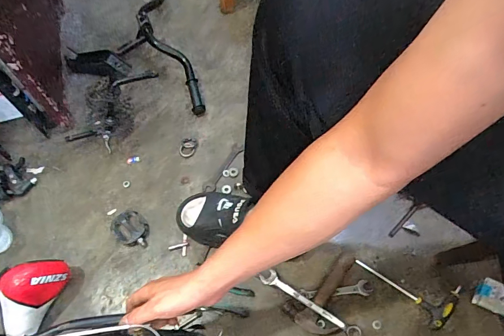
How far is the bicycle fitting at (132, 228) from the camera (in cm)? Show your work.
Endpoints: (110, 228), (149, 228)
Physical size ≈ 8.9 cm
Size in pixels = 149 - 110 = 39 px
Focal length ≈ 360 px
Distance from the camera = focal length * physical size / size in pixels = 360 * 8.9 / 39 = 82.2 cm
